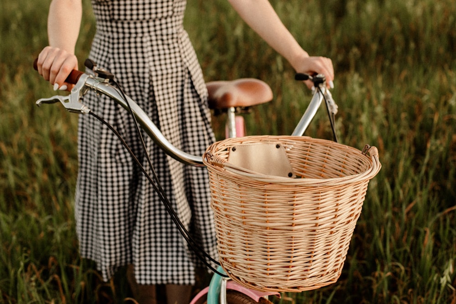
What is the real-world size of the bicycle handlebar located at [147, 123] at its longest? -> around 0.65 meters
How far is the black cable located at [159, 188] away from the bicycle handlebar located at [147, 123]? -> around 0.15 meters
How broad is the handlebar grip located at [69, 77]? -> around 0.03 meters
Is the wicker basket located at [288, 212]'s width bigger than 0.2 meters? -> yes
